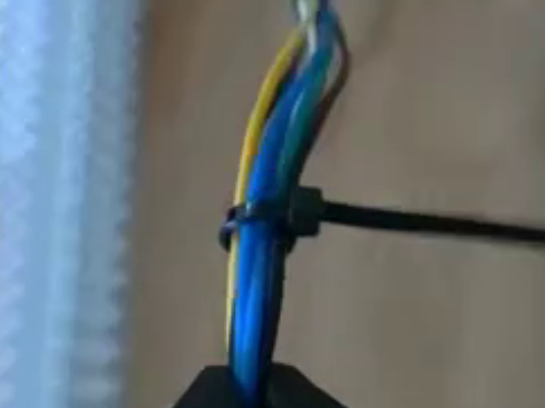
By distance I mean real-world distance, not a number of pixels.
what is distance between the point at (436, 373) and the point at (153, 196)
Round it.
About 0.14 m
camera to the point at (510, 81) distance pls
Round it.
About 0.29 m
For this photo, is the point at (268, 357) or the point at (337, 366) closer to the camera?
The point at (268, 357)
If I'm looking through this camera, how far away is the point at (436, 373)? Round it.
About 0.26 m
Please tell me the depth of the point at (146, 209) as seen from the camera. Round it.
About 0.31 m
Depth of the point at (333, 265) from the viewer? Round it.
About 0.28 m
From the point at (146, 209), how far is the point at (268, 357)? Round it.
About 0.22 m
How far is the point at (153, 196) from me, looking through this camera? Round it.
About 0.31 m
